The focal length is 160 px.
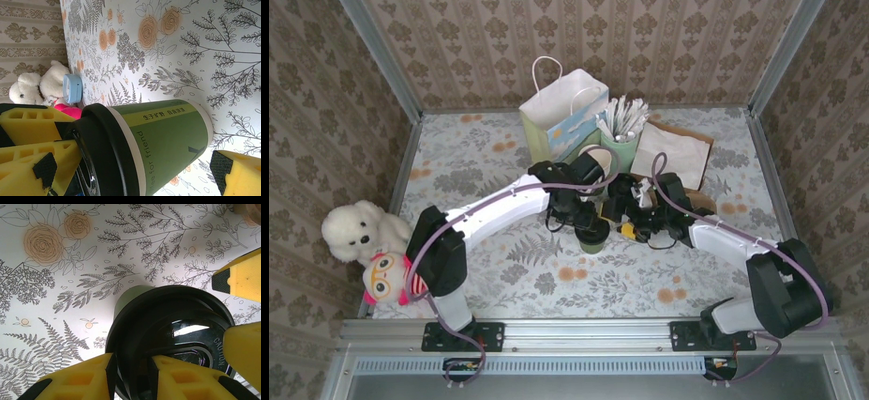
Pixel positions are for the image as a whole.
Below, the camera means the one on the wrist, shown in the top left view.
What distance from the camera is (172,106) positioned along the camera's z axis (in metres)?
0.14

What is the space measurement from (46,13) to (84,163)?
708 mm

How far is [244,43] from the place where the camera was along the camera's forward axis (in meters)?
0.12

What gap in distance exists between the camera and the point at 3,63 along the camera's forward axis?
22.68 inches

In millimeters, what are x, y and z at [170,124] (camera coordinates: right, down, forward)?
(30, 20, 123)

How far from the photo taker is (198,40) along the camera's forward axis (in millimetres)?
155

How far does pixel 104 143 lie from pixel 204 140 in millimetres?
97

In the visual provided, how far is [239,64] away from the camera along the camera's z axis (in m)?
0.13

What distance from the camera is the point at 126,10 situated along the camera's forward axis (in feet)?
0.81

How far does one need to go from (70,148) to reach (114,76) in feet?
0.72

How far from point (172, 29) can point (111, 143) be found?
147mm

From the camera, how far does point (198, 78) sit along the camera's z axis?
6.39 inches

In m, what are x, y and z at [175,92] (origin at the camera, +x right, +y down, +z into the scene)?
(0.053, -0.006, 0.191)

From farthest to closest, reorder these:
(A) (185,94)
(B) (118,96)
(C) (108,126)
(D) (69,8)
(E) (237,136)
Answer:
(D) (69,8), (B) (118,96), (A) (185,94), (E) (237,136), (C) (108,126)

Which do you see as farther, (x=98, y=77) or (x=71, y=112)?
(x=71, y=112)

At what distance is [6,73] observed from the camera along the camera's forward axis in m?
0.58

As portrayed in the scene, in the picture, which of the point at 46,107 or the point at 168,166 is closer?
the point at 168,166
